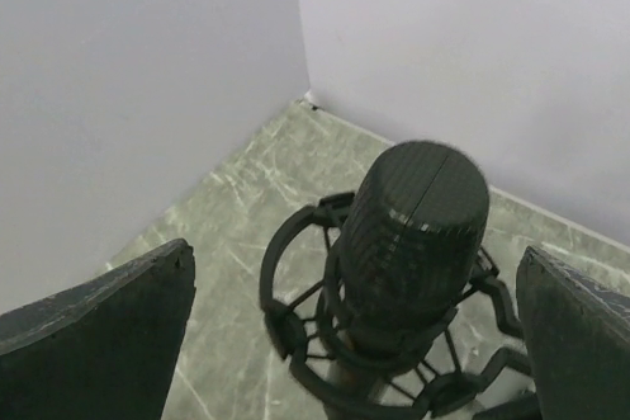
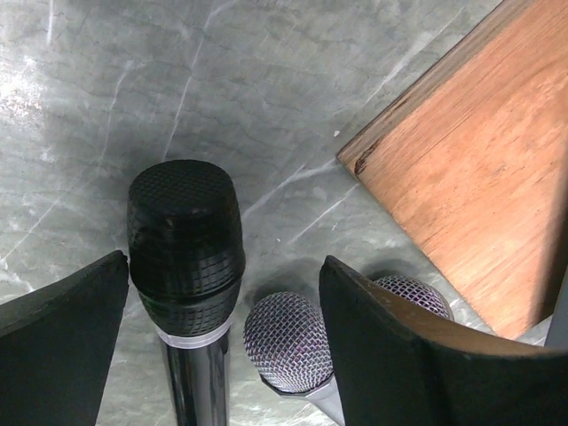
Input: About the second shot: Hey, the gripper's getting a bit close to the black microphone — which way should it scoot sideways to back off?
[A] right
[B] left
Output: A
